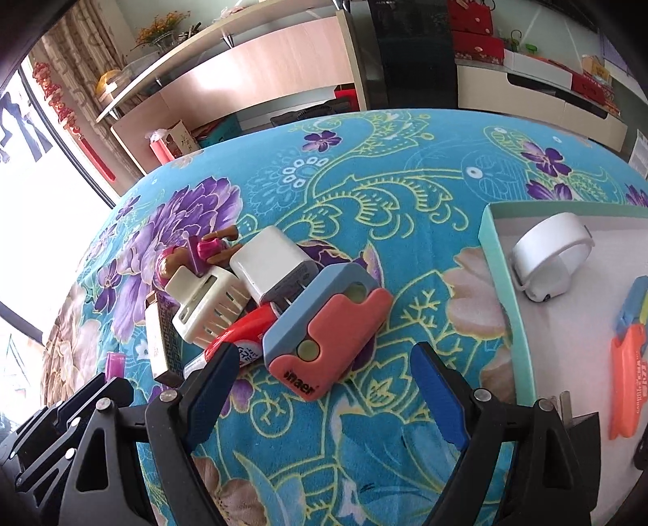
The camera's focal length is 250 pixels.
**Question:** Depth estimate for the mint-rimmed tray near (x=506, y=308), please.
A: 16.6 centimeters
B: 10.2 centimeters
**Answer:** B

**Question:** depth of the white charger block near (x=269, y=263)
A: 14.7 centimeters
B: 29.3 centimeters
**Answer:** A

**Question:** What is the distance between the camera and the point at (x=422, y=433)?
A: 9.7 centimeters
B: 5.9 centimeters
**Answer:** A

**Question:** i need the depth for the cream slotted plug holder near (x=207, y=308)
A: 13.6 centimeters
B: 27.3 centimeters
**Answer:** A

**Question:** For the log: distance between the white charger block near (x=269, y=263) and the blue-and-coral case near (x=324, y=324)?
A: 8.5 centimeters
B: 5.4 centimeters
**Answer:** B

